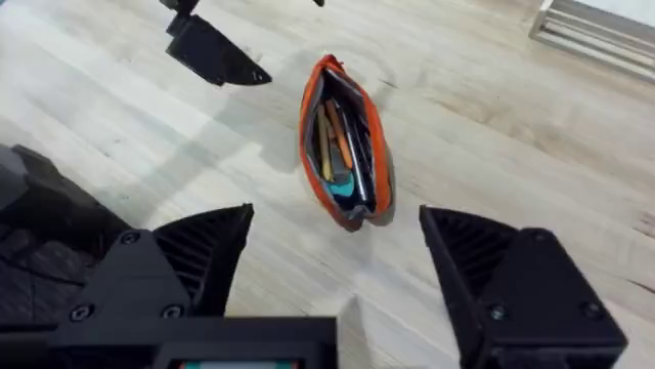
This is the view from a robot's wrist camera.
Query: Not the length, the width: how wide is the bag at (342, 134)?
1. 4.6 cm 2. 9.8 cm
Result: 2
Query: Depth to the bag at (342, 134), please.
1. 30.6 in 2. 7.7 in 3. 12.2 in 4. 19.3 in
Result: 4
